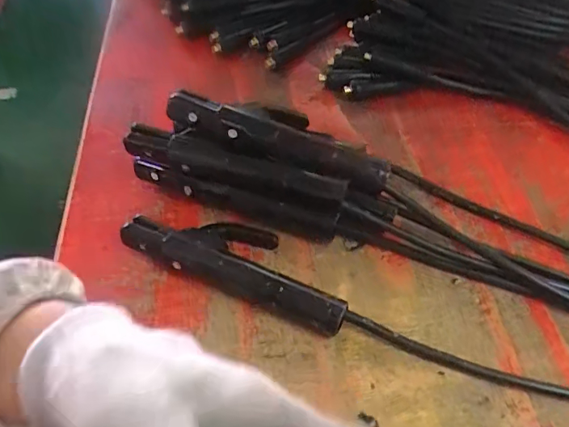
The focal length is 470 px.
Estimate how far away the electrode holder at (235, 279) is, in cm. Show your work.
Opposite edges: (134, 217), (346, 309)
True size ≈ 18.7 cm
Apparent size = √((346 - 134)² + (309 - 217)²) = 231 px
Distance from the camera = focal length × true size / apparent size = 470 × 18.7 / 231 = 38.0 cm
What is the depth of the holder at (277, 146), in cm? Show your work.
Opposite edges: (166, 104), (385, 178)
True size ≈ 20.4 cm
Apparent size = √((385 - 166)² + (178 - 104)²) = 231 px
Distance from the camera = focal length × true size / apparent size = 470 × 20.4 / 231 = 41.5 cm
